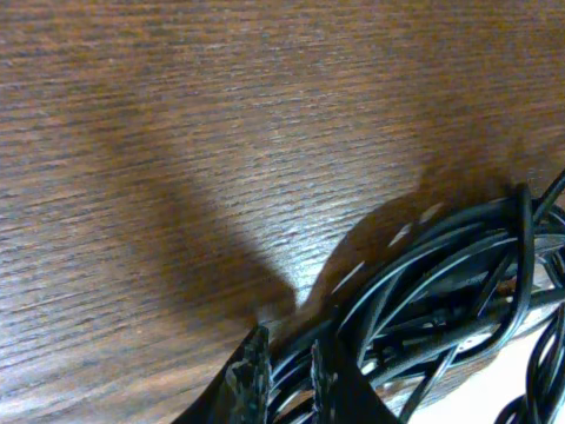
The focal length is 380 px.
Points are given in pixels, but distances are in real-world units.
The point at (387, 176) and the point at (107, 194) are 6.3 centimetres apart.
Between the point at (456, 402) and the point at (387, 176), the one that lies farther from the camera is the point at (456, 402).
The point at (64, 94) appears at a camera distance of 6.6 centimetres.
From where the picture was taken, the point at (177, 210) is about 7.9 centimetres away.
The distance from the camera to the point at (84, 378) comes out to 8.5 centimetres.
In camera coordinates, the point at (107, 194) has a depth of 7.4 centimetres.
